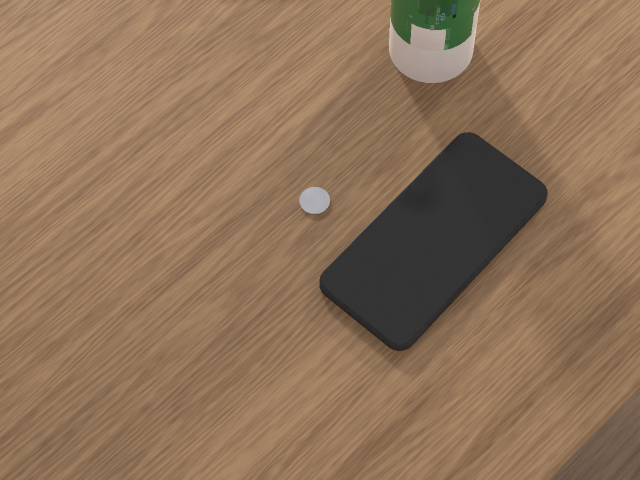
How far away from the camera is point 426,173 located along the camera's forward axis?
1004mm

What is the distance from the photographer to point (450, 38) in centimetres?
99.9

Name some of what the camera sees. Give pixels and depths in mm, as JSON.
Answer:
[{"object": "coin", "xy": [314, 200], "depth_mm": 1003}]

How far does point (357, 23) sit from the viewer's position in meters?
1.07

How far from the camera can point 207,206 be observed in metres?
1.00

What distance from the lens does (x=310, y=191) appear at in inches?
39.60

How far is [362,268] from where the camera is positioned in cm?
97.3

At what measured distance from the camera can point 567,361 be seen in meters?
0.95

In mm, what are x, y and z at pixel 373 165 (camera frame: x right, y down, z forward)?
(36, -51, 1017)

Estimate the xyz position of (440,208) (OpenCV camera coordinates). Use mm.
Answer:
(80, -21, 992)

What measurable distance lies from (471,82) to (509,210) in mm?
108

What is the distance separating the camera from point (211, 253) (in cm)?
98.8

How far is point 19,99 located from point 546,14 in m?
0.38

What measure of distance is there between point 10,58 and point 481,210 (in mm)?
352

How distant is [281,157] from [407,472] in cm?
23.8
